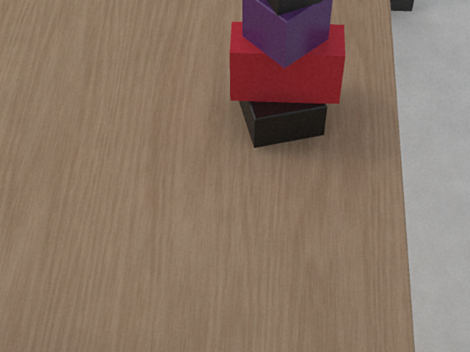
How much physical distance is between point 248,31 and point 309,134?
103 millimetres

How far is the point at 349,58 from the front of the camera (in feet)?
2.38

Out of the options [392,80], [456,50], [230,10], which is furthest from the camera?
[456,50]

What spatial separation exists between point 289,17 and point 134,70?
0.19m

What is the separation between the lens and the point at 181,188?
64.2 cm

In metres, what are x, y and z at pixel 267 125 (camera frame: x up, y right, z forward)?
(0.038, 0.024, 0.646)

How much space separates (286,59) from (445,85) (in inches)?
47.86

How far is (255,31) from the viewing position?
0.60 metres

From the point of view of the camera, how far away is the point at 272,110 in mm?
643

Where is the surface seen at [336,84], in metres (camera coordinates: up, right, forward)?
(0.067, 0.074, 0.630)

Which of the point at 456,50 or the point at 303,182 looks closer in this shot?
the point at 303,182

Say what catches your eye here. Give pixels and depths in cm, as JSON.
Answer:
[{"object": "block", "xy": [291, 81], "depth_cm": 62.9}]

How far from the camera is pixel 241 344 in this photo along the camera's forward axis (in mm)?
565

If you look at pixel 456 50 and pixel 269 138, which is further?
pixel 456 50

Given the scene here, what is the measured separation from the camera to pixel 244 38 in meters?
0.62

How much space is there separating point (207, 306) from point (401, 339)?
13.0 centimetres

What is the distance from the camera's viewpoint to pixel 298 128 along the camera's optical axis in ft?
2.16

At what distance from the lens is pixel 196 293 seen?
58.8 cm
